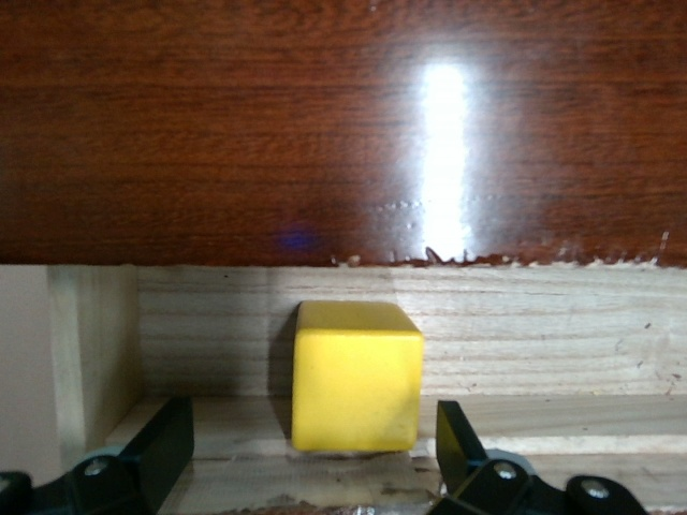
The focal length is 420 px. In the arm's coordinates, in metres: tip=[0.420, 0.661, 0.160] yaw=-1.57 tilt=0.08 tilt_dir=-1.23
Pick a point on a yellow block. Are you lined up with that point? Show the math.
Yellow block: pixel (359, 349)
Where the gripper would land: (318, 410)
Error right in the image ~ 0.016 m
Error up in the image ~ 0.025 m
Image right, in the arm's axes = (cos(yaw), sin(yaw)) = (cos(-1.57), sin(-1.57)) = (0.001, -1.000)
Image up, in the arm's axes = (-sin(yaw), cos(yaw)) = (1.000, 0.001)
Move = error right * image right + error up * image up = 0.016 * (0.001, -1.000) + 0.025 * (1.000, 0.001) = (0.025, -0.016) m
Goal = tip + move = (0.420, 0.661) + (0.025, -0.016) = (0.445, 0.645) m
Length of the move = sqrt(0.025**2 + (-0.016)**2) = 0.030 m
Lined up (within 0.02 m)? 0.030 >= 0.02, so no
